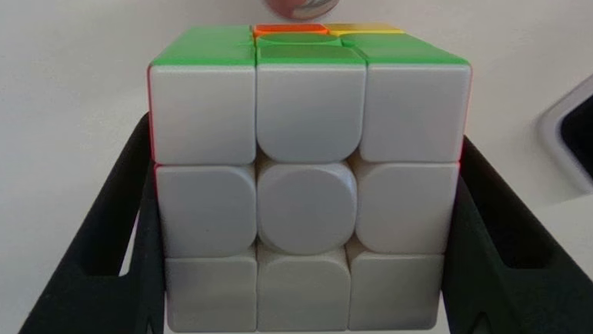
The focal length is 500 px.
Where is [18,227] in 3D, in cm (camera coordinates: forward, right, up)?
(33.0, -19.2, -4.2)

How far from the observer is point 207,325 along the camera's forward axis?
11.1 centimetres

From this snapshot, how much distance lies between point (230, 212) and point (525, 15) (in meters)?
0.30

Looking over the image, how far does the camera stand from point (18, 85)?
1.068ft

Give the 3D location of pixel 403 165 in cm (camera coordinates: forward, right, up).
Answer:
(9.9, 2.1, 0.0)

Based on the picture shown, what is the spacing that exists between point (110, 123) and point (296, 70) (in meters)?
0.27

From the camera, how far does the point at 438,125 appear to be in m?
0.10

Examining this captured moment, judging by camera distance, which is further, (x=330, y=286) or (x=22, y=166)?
(x=22, y=166)

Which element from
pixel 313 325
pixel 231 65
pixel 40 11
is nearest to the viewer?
pixel 231 65

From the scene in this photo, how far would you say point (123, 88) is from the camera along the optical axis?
1.075ft

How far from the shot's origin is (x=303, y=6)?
28.6cm

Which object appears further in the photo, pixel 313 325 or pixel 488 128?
pixel 488 128

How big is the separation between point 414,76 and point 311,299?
52 mm

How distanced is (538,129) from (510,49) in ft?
0.18

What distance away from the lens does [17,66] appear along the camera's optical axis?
0.33m

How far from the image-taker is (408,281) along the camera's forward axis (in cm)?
10.9

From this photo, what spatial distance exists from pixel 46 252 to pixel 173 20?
0.18 meters

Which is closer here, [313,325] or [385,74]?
[385,74]

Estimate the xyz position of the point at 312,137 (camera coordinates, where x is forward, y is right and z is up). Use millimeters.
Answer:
(95, 3, 6)

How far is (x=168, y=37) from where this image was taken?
0.33 metres

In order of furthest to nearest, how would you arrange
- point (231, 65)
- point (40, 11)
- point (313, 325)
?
point (40, 11) → point (313, 325) → point (231, 65)

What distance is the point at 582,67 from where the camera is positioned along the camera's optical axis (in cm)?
33.4
